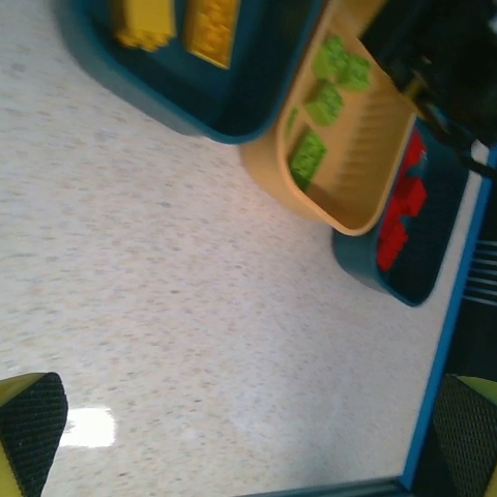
Prompt: What's the horizontal offset of the yellow-orange lego seen at column 210, row 25 from the tool tip in this view in centimeters? No need to be exact.
Response: left 3 cm

Prompt: In gripper-forward terms, how far away is the yellow-orange lego seen at column 210, row 25 from the tips in centimeters? No need to be exact.
Response: 28 cm

